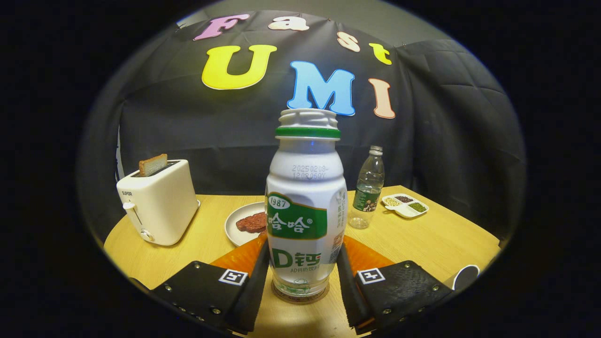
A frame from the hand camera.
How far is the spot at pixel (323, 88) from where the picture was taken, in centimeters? That's 59.8 cm.
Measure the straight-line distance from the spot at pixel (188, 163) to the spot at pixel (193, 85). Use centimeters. 36.2 cm
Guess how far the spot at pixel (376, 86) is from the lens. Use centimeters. It's roughly 68.6 cm from the lens.
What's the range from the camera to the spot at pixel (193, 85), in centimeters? Looks like 37.2 cm.
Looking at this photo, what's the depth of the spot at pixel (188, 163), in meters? The camera is 0.463 m from the spot at pixel (188, 163).
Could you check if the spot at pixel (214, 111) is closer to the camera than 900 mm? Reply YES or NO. YES.
